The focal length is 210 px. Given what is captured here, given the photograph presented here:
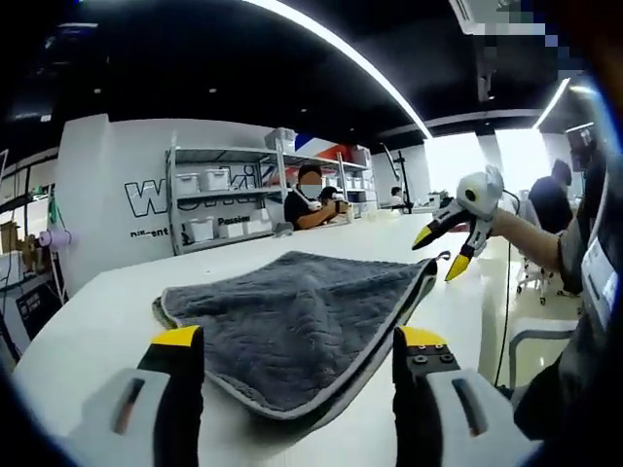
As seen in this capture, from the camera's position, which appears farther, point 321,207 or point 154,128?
point 154,128

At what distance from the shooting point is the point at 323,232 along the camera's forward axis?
4.172 feet

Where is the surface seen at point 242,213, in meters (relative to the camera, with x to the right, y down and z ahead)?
(-1.101, -0.402, 3.426)

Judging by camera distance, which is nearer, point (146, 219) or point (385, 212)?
point (385, 212)

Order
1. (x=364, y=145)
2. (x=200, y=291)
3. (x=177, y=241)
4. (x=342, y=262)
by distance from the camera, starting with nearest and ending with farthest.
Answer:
1. (x=200, y=291)
2. (x=342, y=262)
3. (x=177, y=241)
4. (x=364, y=145)

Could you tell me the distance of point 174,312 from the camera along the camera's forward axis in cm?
22.9

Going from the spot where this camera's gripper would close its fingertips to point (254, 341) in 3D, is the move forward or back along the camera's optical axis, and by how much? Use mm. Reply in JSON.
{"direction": "forward", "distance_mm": 47}

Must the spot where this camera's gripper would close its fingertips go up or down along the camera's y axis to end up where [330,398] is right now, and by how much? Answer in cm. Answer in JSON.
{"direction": "down", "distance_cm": 5.9}

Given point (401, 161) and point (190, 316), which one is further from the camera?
point (401, 161)

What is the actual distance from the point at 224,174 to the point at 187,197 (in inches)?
21.74

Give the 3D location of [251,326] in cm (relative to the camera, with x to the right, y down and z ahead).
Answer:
(-5.9, 9.6, 20.0)

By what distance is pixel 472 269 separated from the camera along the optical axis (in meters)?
0.28

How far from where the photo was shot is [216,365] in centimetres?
13.2

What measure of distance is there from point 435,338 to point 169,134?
3.61 m

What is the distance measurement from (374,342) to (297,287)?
15.2 centimetres

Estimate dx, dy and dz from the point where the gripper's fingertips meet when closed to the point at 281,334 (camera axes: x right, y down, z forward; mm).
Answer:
(-21, 41, 53)

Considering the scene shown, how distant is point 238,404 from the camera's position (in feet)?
0.35

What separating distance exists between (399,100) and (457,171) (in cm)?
324.3

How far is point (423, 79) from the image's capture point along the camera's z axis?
8.467 feet

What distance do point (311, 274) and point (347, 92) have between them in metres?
4.14

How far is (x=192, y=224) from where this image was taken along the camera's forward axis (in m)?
2.29

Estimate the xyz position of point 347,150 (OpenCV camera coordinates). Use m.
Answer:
(1.192, -2.554, 5.625)

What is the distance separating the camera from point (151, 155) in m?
2.21

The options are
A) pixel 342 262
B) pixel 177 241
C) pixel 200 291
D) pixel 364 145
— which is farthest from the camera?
pixel 364 145

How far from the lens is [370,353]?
14.3 centimetres

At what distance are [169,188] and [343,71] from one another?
3247mm

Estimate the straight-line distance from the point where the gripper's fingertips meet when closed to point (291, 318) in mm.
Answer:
86
